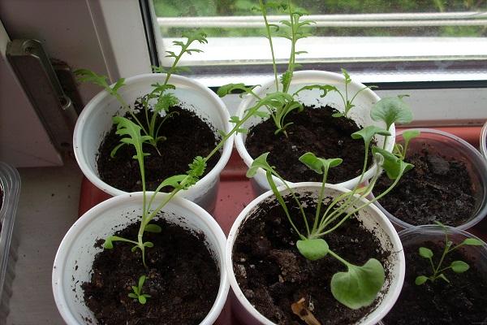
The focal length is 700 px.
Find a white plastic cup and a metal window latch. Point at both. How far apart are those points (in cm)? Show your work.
White plastic cup: pixel (133, 91), depth: about 43.3 cm
Metal window latch: pixel (44, 90), depth: about 41.9 cm
Offset across the image: about 5.1 cm
Depth offset = 43.3 - 41.9 = 1.4 cm
Straight-line distance = sqrt(offset across the image^2 + depth offset^2) = sqrt(5.1^2 + 1.4^2) = 5.3 cm
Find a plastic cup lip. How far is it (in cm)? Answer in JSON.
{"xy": [133, 81], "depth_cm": 42.5}
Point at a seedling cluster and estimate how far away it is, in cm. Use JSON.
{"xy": [446, 252], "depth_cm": 41.4}
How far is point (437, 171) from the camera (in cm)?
46.5
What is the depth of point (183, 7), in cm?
43.0
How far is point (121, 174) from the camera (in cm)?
42.0
